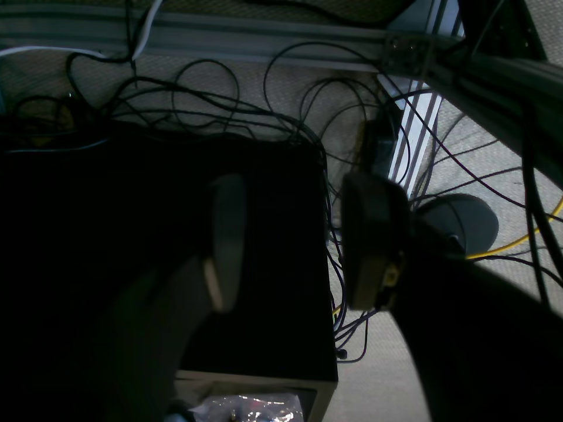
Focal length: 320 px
Looking at this photo, is the spot at (420, 187) farther from the camera than the spot at (492, 99)?
Answer:
yes
What's the camera's distance to the spot at (502, 155), in centimetres?
Answer:
62.4
Please give distance of the spot at (322, 149) from the spot at (372, 50). Measure in centimetres.
Answer:
20.8
